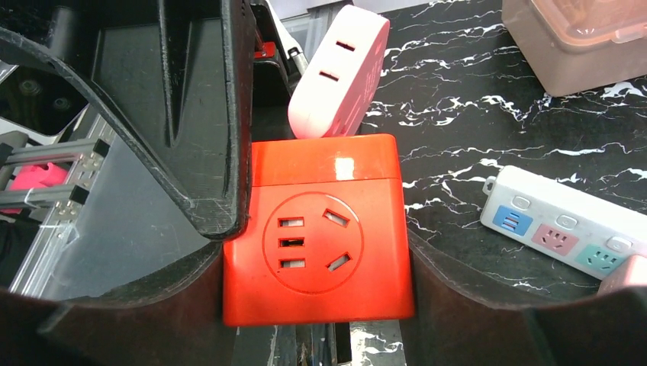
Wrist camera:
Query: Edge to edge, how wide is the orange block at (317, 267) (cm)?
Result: 5.3 cm
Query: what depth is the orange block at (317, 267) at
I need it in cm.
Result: 10.2 cm
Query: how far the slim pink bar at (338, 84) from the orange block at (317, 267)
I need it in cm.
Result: 6.0 cm
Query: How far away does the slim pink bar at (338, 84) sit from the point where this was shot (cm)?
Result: 11.1 cm
